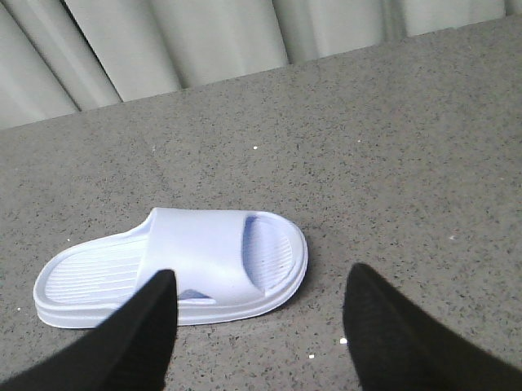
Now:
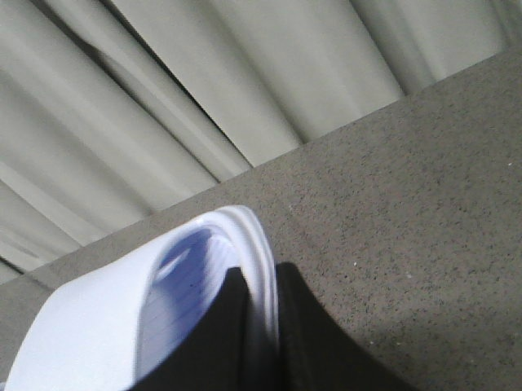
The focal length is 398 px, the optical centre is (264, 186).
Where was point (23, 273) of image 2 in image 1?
out of view
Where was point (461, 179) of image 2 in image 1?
[317, 147]
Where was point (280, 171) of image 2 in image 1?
[152, 111]
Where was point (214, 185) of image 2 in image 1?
[73, 112]
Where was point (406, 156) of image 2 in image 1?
[276, 119]
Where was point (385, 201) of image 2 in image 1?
[247, 156]
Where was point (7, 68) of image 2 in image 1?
out of view
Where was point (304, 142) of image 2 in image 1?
[184, 87]
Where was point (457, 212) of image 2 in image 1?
[306, 175]
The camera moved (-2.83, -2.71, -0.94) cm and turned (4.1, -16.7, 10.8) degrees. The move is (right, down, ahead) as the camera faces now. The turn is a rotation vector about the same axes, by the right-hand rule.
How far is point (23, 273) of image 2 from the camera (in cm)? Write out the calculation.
In image 1: out of view, so can't triangulate
Depth by eye ~ 96.3 cm
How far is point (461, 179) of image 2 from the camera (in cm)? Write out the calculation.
In image 1: (317, 147)
Lens distortion: small
Without the rotation = (317, 147) rotated by (-4.1, 16.7, -10.8) degrees = (436, 152)
Disparity in y = 152 - 179 = -27 px
Pixels from centre = 152 - 186 = -34 px
Depth = (focal length * move down - pixels from centre * move ahead) / disparity = (398 * (-2.71) - (-34) * (-0.94)) / (-27) = (-1078.58 - 31.96) / (-27) = -1110.54 / (-27) = 41.1 cm
